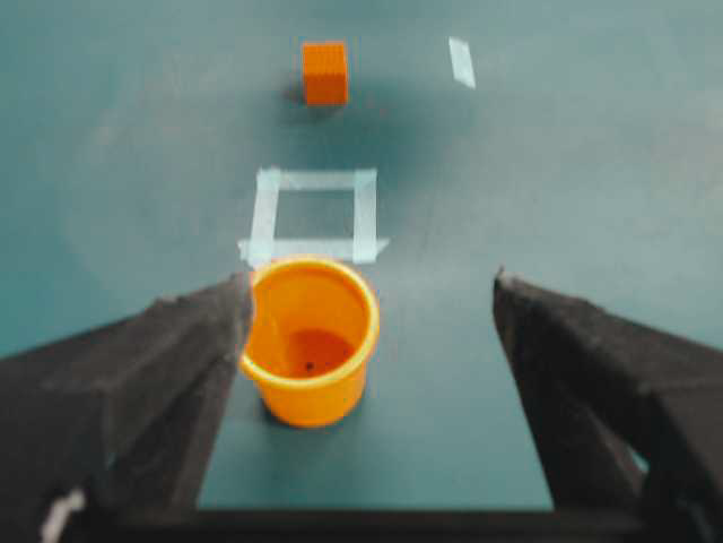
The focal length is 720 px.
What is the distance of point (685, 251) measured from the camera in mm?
366

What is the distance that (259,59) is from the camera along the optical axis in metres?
0.450

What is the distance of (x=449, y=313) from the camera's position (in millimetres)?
349

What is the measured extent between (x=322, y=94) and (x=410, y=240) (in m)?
0.110

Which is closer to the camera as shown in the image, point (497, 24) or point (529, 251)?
point (529, 251)

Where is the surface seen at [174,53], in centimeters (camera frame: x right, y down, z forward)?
(-11.0, -13.5, 45.4)

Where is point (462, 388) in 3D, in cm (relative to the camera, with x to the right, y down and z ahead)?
(5.2, 5.6, 32.9)

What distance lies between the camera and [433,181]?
1.291ft

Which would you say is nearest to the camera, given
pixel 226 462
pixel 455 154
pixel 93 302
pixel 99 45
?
pixel 226 462

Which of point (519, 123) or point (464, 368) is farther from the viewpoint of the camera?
point (519, 123)

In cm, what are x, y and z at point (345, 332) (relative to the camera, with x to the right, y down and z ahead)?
(-0.2, 3.1, 33.7)

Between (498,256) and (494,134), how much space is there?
8.4cm

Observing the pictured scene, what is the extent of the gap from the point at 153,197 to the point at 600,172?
245mm

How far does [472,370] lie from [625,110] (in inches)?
7.67

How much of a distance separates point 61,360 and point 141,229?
11.64 inches

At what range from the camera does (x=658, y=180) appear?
391mm

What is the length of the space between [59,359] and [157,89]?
14.56 inches

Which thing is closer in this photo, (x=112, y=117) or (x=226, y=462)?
(x=226, y=462)

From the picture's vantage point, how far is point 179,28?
467 millimetres

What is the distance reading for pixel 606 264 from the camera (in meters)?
0.363

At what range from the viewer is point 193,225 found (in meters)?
0.380

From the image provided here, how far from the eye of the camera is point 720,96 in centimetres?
42.5

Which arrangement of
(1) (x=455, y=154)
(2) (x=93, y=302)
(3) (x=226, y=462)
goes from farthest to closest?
1. (1) (x=455, y=154)
2. (2) (x=93, y=302)
3. (3) (x=226, y=462)
